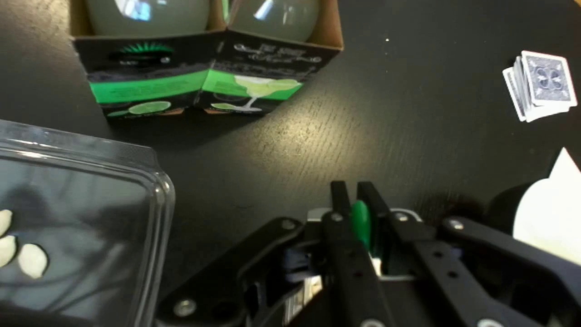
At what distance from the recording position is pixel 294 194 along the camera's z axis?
26.4cm

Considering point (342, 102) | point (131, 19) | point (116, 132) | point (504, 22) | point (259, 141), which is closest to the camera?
point (131, 19)

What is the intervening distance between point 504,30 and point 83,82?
445 millimetres

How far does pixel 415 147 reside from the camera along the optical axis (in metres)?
0.320

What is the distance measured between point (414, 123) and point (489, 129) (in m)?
0.106

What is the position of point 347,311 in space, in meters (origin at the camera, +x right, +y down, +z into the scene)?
(0.012, 0.032, 0.073)

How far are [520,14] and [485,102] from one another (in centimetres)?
14.9

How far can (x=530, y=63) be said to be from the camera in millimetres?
393

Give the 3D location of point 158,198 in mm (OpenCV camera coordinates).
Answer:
(-87, 21, 216)

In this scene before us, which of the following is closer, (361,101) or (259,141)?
(259,141)

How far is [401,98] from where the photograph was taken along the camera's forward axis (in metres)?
0.321

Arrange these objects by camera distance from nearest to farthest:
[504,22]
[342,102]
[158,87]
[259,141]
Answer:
[158,87]
[259,141]
[342,102]
[504,22]

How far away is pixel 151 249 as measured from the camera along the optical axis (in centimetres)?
21.2

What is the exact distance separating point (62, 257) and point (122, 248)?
1.22 inches

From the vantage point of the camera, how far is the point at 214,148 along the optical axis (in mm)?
244

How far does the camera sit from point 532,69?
1.285 feet

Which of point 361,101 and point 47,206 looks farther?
point 361,101

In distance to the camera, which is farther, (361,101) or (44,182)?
(361,101)

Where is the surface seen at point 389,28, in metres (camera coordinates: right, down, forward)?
(0.095, -0.135, 0.328)

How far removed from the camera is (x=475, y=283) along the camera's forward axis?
85mm

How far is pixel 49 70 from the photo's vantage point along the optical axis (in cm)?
21.2

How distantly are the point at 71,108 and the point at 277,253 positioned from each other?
185 mm

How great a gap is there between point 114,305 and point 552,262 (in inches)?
8.54
